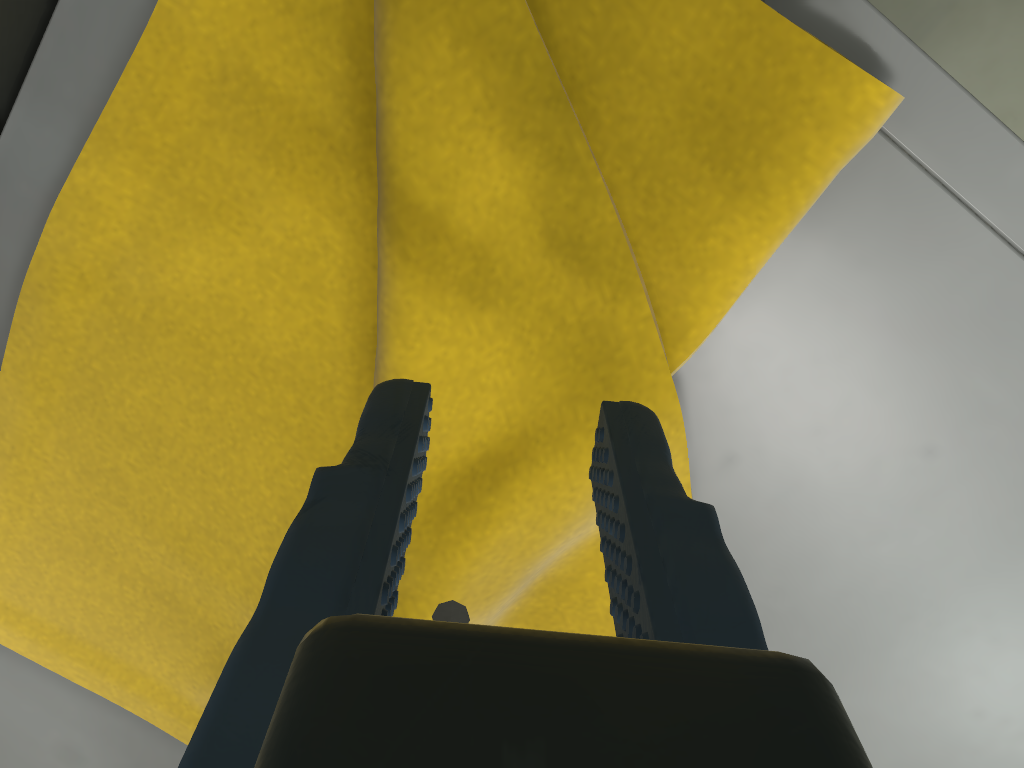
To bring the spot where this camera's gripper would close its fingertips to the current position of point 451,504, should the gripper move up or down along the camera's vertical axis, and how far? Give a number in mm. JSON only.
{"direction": "down", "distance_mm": 25}

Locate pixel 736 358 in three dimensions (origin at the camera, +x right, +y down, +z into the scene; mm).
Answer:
(61, -7, 230)

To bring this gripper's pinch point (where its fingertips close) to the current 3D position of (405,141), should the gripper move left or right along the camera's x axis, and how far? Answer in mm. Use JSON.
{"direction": "left", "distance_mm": 25}

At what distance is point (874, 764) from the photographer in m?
0.278

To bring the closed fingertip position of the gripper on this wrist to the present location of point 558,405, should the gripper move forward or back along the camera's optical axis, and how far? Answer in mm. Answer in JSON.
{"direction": "forward", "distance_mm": 58}

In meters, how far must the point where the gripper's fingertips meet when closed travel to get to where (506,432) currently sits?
0.064

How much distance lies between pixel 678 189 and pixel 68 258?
0.571 feet

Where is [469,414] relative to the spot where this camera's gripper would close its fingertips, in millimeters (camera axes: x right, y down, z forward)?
(-12, -1, 63)

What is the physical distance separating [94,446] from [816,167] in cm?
23.0

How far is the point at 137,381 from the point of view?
0.260 m

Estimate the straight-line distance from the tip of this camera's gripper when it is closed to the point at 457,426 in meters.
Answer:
0.066

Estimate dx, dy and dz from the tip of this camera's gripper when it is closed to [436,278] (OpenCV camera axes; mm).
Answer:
(-19, -35, 45)

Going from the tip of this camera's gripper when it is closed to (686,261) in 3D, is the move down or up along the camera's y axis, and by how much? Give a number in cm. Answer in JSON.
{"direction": "up", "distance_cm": 3.9}

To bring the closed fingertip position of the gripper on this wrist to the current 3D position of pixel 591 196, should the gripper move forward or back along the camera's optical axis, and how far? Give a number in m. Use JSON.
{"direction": "forward", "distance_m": 0.035}

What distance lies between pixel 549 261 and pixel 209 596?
17.2 cm

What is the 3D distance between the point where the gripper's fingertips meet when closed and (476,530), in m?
0.074

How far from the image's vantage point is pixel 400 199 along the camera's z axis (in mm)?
206

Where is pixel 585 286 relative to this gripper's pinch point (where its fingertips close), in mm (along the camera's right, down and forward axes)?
(18, -33, 45)

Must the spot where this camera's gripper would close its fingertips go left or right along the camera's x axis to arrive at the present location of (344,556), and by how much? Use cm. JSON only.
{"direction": "left", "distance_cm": 2.1}

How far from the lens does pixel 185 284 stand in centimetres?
24.4
